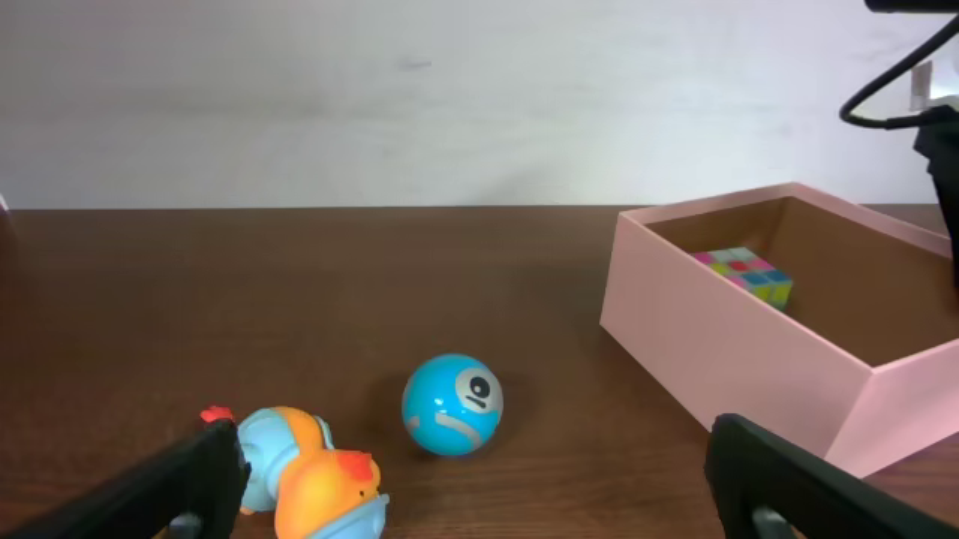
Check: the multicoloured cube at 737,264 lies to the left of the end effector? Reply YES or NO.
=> NO
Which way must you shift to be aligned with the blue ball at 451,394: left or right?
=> left
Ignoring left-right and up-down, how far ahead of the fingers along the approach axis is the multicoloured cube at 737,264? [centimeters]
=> approx. 27.4 cm
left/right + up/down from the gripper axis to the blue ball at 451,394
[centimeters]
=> left by 1.5 cm, then down by 10.2 cm
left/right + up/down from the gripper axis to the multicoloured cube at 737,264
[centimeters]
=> right by 20.3 cm, then down by 9.1 cm
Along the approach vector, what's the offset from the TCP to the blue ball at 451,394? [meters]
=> approx. 0.134 m
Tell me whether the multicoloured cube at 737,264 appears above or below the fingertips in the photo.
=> above
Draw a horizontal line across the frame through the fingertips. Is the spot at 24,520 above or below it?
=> below
